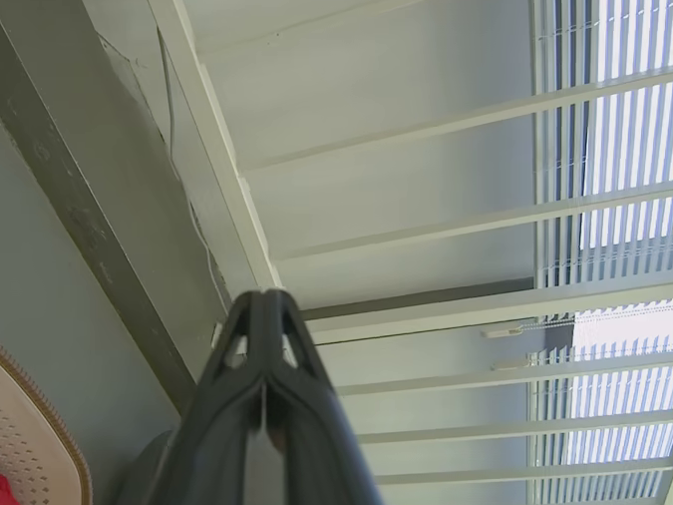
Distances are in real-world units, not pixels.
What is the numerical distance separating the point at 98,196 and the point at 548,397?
1.106 m

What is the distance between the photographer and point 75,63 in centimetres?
71.4

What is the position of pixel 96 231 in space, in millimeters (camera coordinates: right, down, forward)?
(-378, -36, 724)

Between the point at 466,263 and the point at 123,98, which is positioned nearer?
the point at 123,98

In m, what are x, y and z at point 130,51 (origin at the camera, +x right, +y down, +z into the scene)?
(-0.389, -0.385, 0.890)

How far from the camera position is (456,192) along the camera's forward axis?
112.2cm

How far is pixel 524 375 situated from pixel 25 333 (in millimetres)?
1019

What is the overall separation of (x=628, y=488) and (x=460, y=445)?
48.2 cm

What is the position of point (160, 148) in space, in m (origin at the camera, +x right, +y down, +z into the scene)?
(-0.360, -0.216, 0.968)

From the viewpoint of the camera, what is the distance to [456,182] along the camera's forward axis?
1108 mm

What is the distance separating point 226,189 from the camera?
837mm

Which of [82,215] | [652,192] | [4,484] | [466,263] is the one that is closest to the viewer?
[4,484]

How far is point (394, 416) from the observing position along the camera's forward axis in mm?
1274

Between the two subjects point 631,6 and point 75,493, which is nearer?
point 75,493

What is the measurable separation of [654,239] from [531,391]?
16.90 inches

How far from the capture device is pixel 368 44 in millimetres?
958

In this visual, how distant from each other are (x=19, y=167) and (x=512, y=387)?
114.2 cm

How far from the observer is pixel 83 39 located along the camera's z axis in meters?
0.754

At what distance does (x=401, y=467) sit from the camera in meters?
1.388

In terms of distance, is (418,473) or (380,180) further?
(418,473)

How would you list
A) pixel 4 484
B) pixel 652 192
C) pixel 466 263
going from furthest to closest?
pixel 466 263 → pixel 652 192 → pixel 4 484

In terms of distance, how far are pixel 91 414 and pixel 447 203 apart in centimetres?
83.6

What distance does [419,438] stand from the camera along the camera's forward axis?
1.261m
